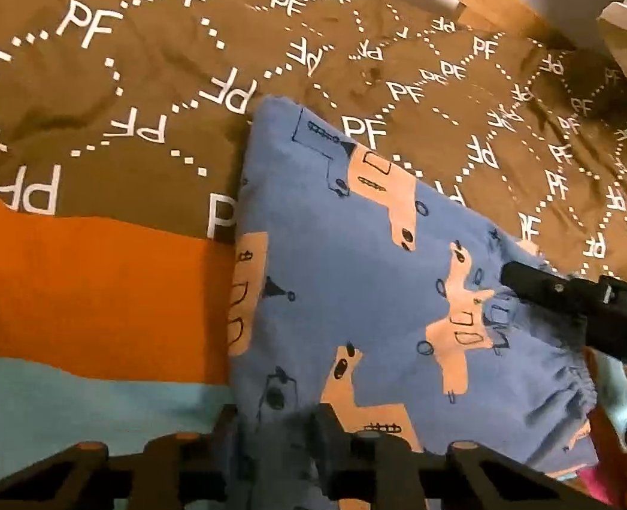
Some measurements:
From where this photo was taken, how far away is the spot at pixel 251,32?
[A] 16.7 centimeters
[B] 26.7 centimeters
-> B
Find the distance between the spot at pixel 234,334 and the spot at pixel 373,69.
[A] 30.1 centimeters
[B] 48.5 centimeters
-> A
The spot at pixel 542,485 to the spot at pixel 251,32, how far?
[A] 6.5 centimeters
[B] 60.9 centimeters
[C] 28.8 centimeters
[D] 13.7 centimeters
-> C
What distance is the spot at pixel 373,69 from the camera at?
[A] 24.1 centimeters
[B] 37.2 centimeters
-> B
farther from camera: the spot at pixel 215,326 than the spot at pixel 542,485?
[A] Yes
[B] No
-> A
